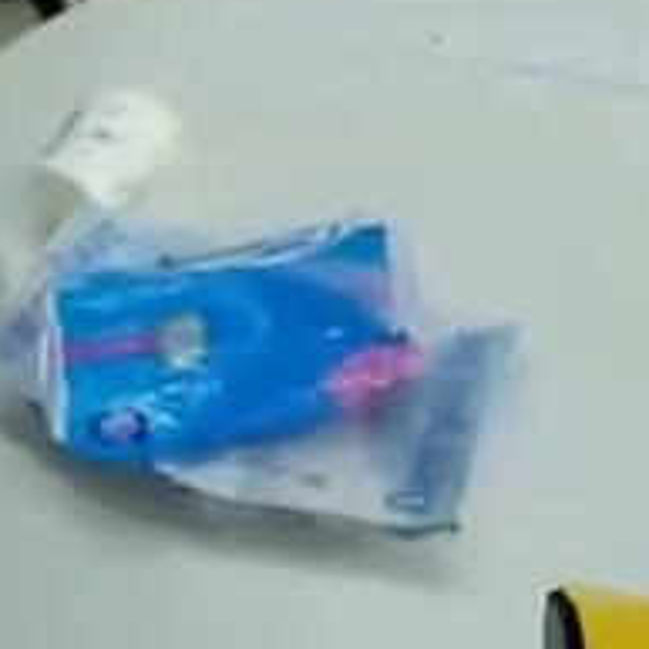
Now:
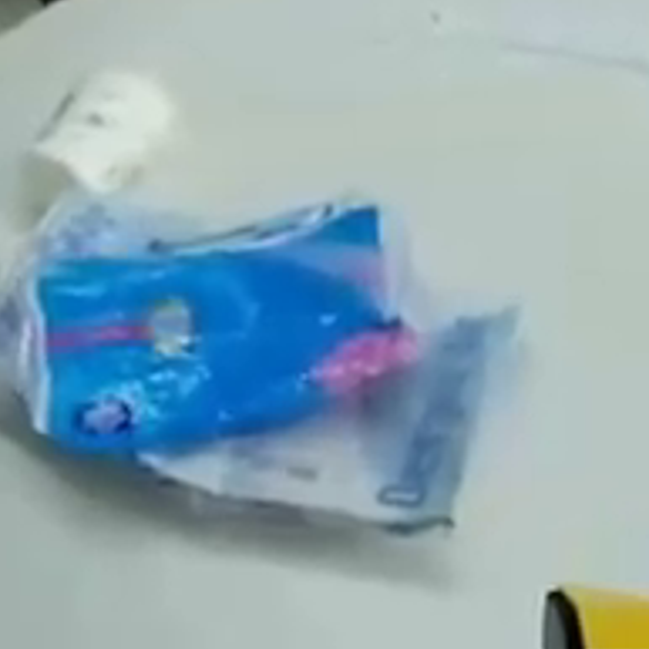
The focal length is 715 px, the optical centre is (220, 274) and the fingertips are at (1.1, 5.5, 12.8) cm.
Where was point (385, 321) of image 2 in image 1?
[390, 335]
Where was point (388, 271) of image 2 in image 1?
[395, 288]
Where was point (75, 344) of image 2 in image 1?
[90, 356]
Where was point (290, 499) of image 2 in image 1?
[303, 505]
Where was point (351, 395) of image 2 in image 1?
[359, 406]
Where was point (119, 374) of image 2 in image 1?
[133, 385]
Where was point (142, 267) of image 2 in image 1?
[155, 282]
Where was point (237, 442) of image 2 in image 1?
[247, 450]
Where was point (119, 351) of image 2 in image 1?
[133, 363]
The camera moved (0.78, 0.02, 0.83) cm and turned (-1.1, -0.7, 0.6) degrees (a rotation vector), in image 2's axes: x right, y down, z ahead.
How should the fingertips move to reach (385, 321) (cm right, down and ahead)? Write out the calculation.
In image 1: (390, 335)
Lens distortion: too large to triangulate
Estimated depth ≈ 24.7 cm
Right of the camera = (x - centre x) * depth / focal length = (385 - 220) * 24.7 / 715 = 5.7 cm
Down from the camera = (y - centre y) * depth / focal length = (321 - 274) * 24.7 / 715 = 1.6 cm
Offset = (right, down, depth) - fingertips = (5.7, 1.6, 24.7) - (1.1, 5.5, 12.8) = (4.6, -3.9, 11.9) cm
Would the fingertips close on that exact spot? no
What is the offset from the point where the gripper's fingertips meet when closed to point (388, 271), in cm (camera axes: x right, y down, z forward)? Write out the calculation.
In image 1: (395, 288)
Lens distortion: small
With the camera's turn undone = (395, 288) rotated by (1.1, 0.7, -0.6) degrees = (404, 272)
Parallax in x = 404 - 388 = 16 px
Pixels from centre = 404 - 220 = 184 px
Depth = (focal length * move right - pixels from centre * move ahead) / parallax = (715 * 0.78 - 184 * 0.83) / 16 = (557.7 - 152.72) / 16 = 404.98 / 16 = 25.3 cm
Right of the camera ≈ 6.1 cm
Down from the camera ≈ -0.1 cm
Offset = (right, down, depth) - fingertips = (6.1, -0.1, 25.3) - (1.1, 5.5, 12.8) = (5.0, -5.6, 12.5) cm
Would the fingertips close on that exact spot? no
